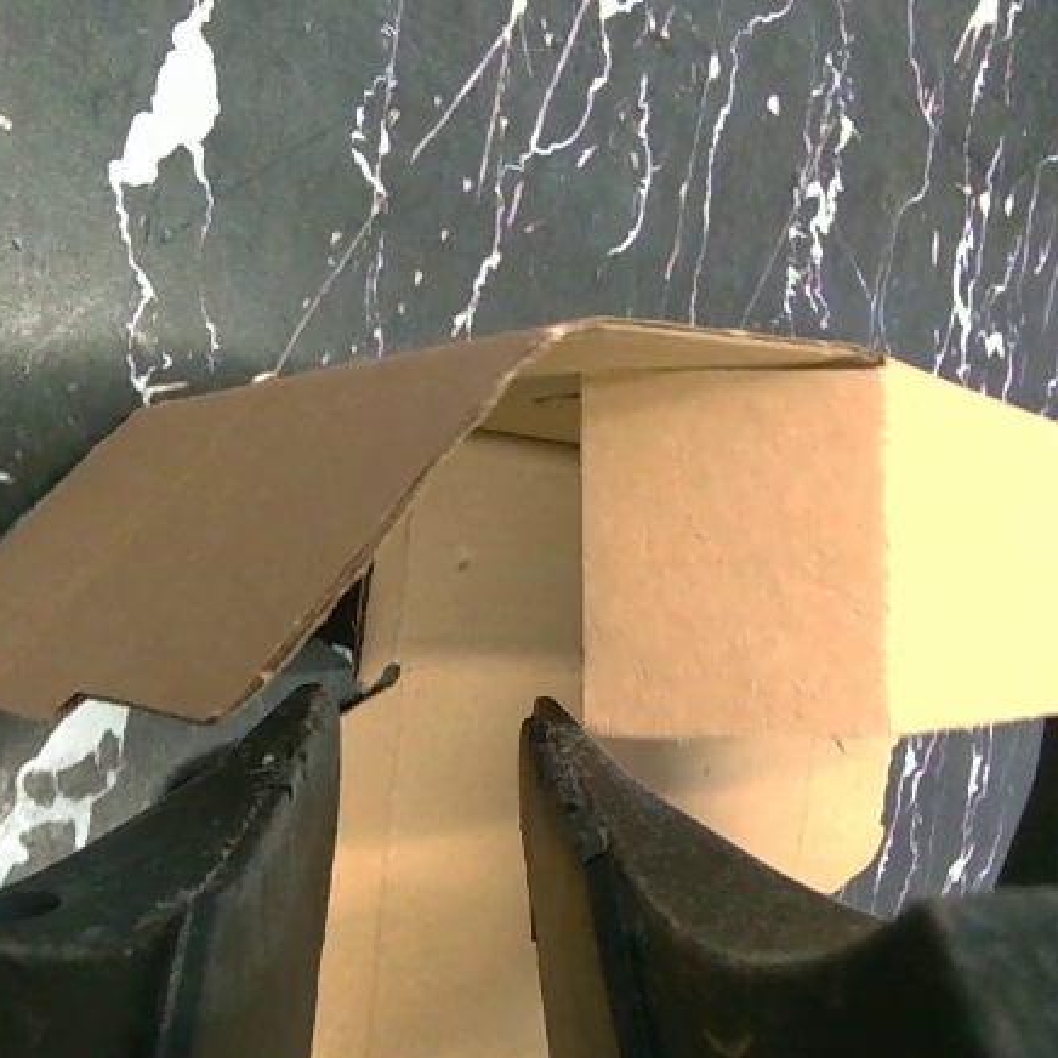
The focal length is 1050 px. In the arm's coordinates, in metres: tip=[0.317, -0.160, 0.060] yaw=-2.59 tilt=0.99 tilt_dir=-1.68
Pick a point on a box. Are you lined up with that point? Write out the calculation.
Box: pixel (719, 535)
Going straight down, the gripper lands at: (247, 664)
Offset right in the image ≈ 0.016 m
Offset up in the image ≈ 0.028 m
Image right, in the arm's axes = (cos(yaw), sin(yaw)) = (cos(-2.59), sin(-2.59)) = (-0.852, -0.524)
Image up, in the arm's axes = (-sin(yaw), cos(yaw)) = (0.524, -0.852)
Move = offset right · image right + offset up · image up = 0.016 · (-0.852, -0.524) + 0.028 · (0.524, -0.852) = (0.001, -0.032) m
Goal = tip + move = (0.317, -0.160) + (0.001, -0.032) = (0.318, -0.192) m
Length of the move = √(0.001² + (-0.032)²) = 0.032 m
Lined up (within 0.02 m)? 0.032 ≥ 0.02, so no
